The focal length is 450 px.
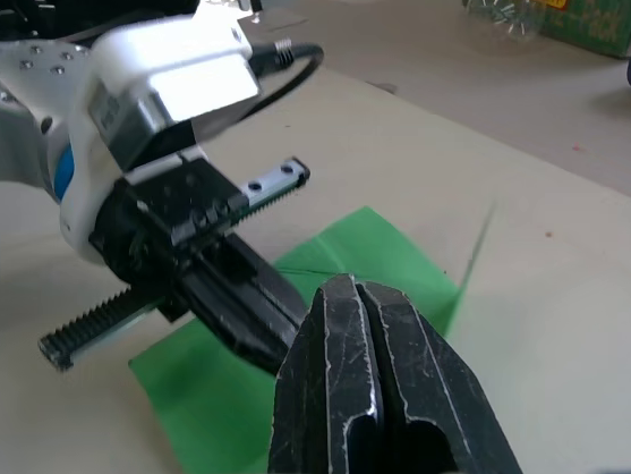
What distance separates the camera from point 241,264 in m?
0.17

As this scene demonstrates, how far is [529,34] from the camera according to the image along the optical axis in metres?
0.42

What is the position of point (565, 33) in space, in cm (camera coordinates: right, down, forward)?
(22.6, -18.4, 39.0)

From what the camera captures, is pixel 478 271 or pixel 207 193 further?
pixel 478 271

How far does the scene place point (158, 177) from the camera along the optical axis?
16.2cm

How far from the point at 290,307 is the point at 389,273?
3.51 inches

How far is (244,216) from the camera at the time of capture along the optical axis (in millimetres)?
170

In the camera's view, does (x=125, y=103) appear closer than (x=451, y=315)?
Yes

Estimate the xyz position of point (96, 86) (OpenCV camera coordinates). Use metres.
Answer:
(-0.064, -0.044, 0.131)

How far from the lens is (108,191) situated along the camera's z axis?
0.16m

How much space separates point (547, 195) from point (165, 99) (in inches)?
8.94

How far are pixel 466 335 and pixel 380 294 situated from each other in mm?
135

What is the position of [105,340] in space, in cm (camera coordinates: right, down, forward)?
(-7.4, 3.7, 15.8)

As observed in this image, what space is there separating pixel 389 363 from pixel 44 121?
192mm

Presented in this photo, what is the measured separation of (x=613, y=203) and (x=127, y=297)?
0.26 m

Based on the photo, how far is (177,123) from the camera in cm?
12.3

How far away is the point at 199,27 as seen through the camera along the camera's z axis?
0.13 m

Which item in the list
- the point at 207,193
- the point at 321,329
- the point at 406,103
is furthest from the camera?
the point at 406,103

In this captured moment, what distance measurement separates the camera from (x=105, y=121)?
0.453 feet

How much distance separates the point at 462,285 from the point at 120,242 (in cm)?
15.8

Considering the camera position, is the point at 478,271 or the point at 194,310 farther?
the point at 478,271

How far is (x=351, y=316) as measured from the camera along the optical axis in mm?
74

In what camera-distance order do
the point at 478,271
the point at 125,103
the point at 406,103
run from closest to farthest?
the point at 125,103 < the point at 478,271 < the point at 406,103
